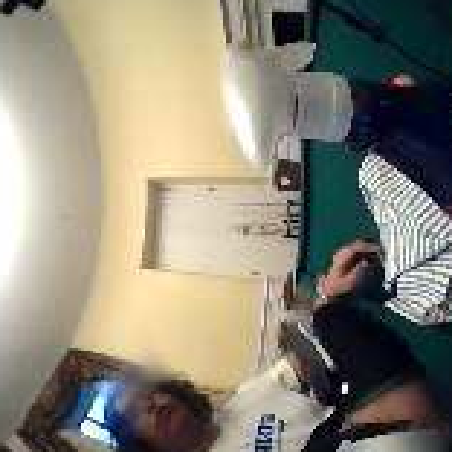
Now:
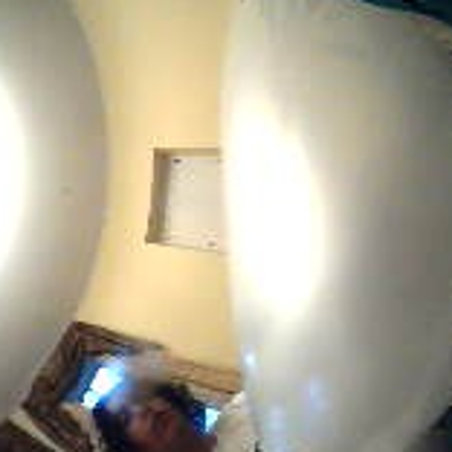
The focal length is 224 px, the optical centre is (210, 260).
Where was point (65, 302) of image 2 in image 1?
[63, 326]
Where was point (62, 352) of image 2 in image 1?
[59, 378]
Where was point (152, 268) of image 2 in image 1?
[146, 293]
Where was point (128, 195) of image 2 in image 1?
[124, 222]
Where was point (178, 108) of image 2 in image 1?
[170, 139]
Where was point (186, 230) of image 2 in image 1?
[179, 256]
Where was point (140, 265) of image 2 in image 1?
[135, 290]
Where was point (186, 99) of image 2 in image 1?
[178, 130]
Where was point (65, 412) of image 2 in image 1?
[62, 439]
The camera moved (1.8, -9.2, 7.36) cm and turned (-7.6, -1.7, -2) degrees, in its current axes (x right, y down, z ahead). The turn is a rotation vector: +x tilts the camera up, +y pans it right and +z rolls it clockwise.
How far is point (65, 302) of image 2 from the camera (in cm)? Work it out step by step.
In image 1: (63, 326)
Lens distortion: too large to triangulate
Estimated depth: about 307.3 cm
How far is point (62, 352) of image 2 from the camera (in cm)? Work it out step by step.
In image 1: (59, 378)
Lens distortion: too large to triangulate
Estimated depth: about 264.2 cm
